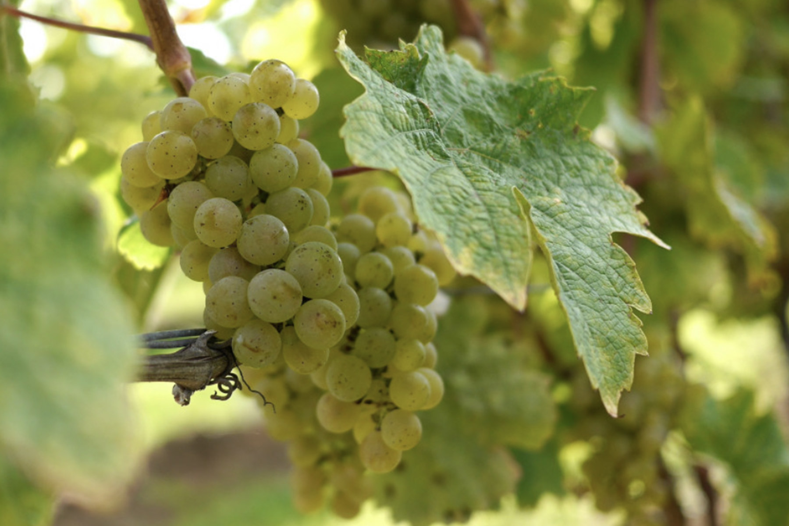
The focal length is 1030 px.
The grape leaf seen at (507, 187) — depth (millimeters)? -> Maybe 270mm.
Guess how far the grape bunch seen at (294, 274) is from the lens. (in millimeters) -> It's roughly 267mm from the lens.
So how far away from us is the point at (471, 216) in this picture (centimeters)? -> Roughly 25.4cm from the viewpoint.
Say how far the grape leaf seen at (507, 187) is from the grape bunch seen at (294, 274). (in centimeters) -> About 6.0cm apart.
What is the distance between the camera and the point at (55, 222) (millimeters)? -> The depth is 204mm.
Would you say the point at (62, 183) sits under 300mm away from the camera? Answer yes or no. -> Yes.
